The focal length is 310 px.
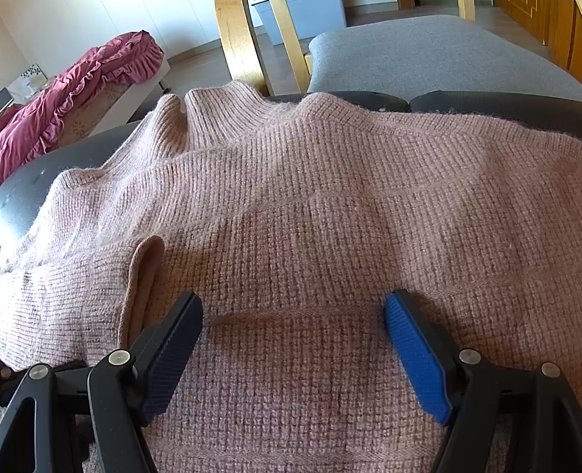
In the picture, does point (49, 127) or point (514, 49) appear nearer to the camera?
point (514, 49)

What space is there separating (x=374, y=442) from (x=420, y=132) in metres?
0.154

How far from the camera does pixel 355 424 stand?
9.3 centimetres

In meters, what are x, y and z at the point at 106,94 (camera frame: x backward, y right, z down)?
(-1.227, -0.936, -0.698)

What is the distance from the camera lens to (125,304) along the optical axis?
12.6cm

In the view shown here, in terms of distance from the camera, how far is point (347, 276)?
0.123 m

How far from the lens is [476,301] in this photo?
0.332ft

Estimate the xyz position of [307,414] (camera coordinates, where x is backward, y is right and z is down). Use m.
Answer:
(-0.098, 0.006, 0.064)

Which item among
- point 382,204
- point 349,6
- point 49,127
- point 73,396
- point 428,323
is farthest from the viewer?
point 349,6

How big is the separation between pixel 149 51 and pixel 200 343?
6.468 feet

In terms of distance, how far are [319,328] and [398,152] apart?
0.100m

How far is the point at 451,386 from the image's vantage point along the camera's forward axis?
6.4 centimetres

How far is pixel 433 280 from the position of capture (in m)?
0.112

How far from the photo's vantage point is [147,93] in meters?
1.546

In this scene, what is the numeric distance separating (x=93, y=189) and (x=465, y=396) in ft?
0.851

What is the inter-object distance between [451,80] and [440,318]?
14.24 inches

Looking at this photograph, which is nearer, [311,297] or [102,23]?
[311,297]

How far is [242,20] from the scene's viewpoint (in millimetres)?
277

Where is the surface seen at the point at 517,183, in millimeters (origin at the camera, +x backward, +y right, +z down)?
(-121, 113, -24)

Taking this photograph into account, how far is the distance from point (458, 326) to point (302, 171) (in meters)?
0.105

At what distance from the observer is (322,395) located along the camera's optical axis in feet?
0.330

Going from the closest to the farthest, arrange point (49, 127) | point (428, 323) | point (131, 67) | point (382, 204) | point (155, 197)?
point (428, 323) → point (382, 204) → point (155, 197) → point (49, 127) → point (131, 67)

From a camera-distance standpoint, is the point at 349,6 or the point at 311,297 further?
the point at 349,6
